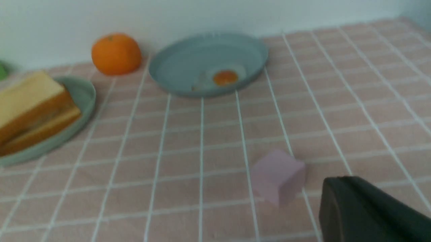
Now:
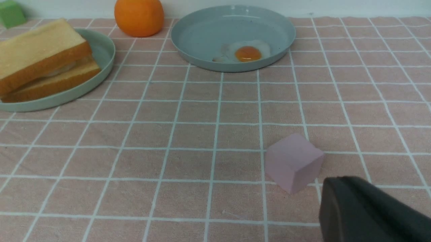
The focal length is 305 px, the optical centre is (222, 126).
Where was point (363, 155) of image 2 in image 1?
[346, 159]
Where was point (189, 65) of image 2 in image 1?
[169, 96]
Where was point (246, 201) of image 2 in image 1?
[237, 222]
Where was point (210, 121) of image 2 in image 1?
[194, 148]
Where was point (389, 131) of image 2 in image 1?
[369, 132]
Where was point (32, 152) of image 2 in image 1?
[22, 204]
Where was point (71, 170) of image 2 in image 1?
[61, 216]
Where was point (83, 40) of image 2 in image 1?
[62, 88]
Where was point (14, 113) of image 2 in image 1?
[1, 168]
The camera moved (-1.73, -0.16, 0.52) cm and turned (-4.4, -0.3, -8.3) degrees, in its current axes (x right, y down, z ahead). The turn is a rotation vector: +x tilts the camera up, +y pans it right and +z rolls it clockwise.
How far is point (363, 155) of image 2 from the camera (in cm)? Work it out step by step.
Match in image 1: (346, 159)
Lens distortion: small
With the camera's turn undone = (346, 159) rotated by (4.4, 0.3, 8.3) degrees = (343, 153)
Parallax in x = 343 - 363 = -20 px
Pixels from centre = 343 - 222 = 121 px
Depth = (focal length * move right - pixels from centre * move ahead) / parallax = (305 * (-1.73) - 121 * 0.52) / (-20) = (-527.65 - 62.92) / (-20) = -590.57 / (-20) = 29.5 cm
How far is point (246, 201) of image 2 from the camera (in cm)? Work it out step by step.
Match in image 1: (237, 222)
Lens distortion: small
With the camera's turn undone = (237, 222) rotated by (4.4, 0.3, 8.3) degrees = (226, 198)
Parallax in x = 226 - 246 = -20 px
Pixels from centre = 226 - 222 = 4 px
Depth = (focal length * move right - pixels from centre * move ahead) / parallax = (305 * (-1.73) - 4 * 0.52) / (-20) = (-527.65 - 2.08) / (-20) = -529.73 / (-20) = 26.5 cm
